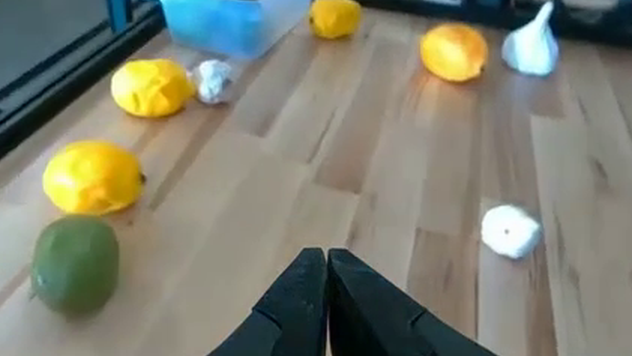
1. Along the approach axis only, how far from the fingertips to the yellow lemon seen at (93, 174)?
196 millimeters
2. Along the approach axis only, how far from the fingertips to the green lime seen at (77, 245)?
142 millimeters
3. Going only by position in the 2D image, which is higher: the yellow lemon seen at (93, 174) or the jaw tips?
the yellow lemon seen at (93, 174)
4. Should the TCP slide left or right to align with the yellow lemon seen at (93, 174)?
left
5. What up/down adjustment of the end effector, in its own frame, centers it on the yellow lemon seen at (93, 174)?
down: 42 millimeters
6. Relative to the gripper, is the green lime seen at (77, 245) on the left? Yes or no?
yes
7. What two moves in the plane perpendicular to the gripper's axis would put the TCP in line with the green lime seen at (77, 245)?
left: 124 millimeters, down: 64 millimeters
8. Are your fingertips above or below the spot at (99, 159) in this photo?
below
